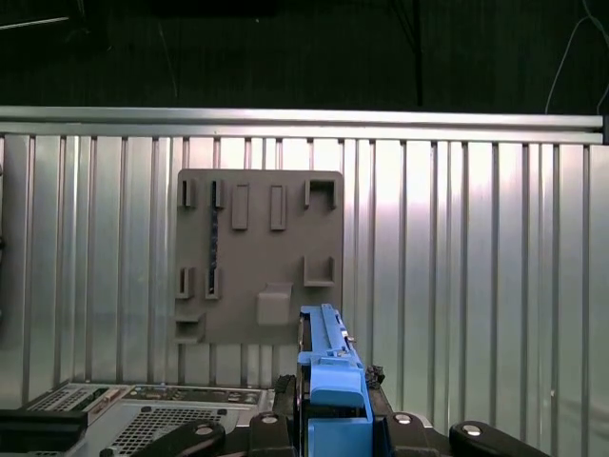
Of the spot at [162, 411] and the spot at [23, 117], the one nearer the lens is the spot at [162, 411].
The segment joining the spot at [451, 173] and the spot at [257, 82] has a length of 947 millimetres.
Between the grey fixture plate at [258, 248] and the spot at [257, 82], the one closer to the camera is the grey fixture plate at [258, 248].
The spot at [469, 360] is at a depth of 475 millimetres.
The segment joining the grey fixture plate at [258, 248] and the spot at [473, 400] has a length of 334 millimetres.
The camera sees the spot at [451, 173] at a depth of 478 millimetres.
From the viewpoint of this photo, the spot at [448, 202] is 478 millimetres away.
In this image, the depth of the spot at [473, 400] is roughly 474 millimetres.
